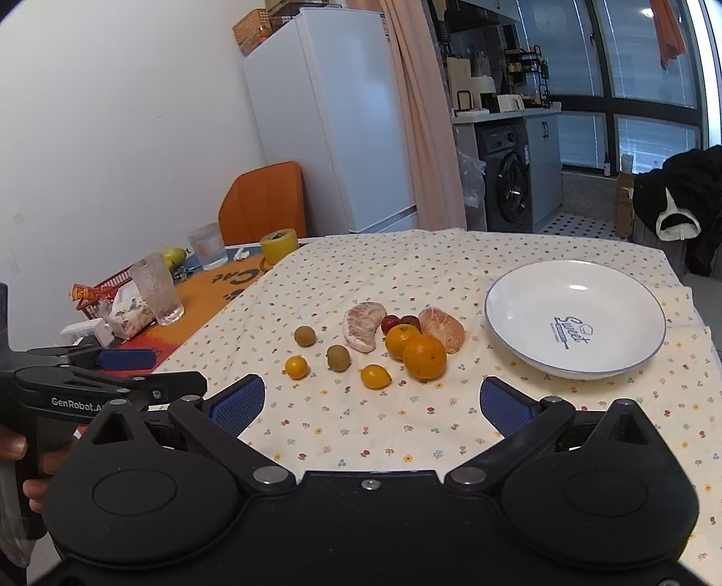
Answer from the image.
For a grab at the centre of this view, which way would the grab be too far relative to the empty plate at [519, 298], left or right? left
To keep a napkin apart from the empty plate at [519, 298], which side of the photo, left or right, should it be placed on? left
